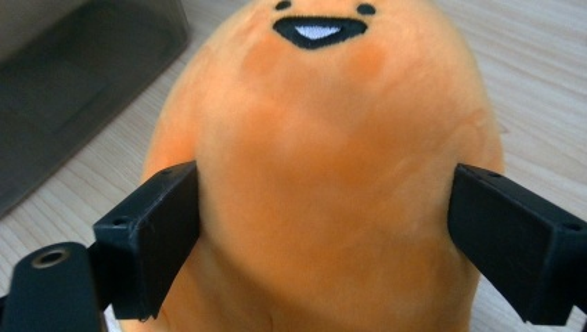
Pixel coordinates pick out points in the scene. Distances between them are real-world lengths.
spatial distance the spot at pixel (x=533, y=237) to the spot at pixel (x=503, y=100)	0.152 metres
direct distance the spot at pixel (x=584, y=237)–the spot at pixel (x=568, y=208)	0.124 metres
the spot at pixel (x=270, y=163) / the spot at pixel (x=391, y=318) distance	0.058 metres
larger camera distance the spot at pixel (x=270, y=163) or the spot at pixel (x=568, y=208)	the spot at pixel (x=568, y=208)
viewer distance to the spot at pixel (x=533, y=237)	0.065 metres
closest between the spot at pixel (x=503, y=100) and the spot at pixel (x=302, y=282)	the spot at pixel (x=302, y=282)
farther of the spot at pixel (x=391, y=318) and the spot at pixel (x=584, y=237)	the spot at pixel (x=391, y=318)
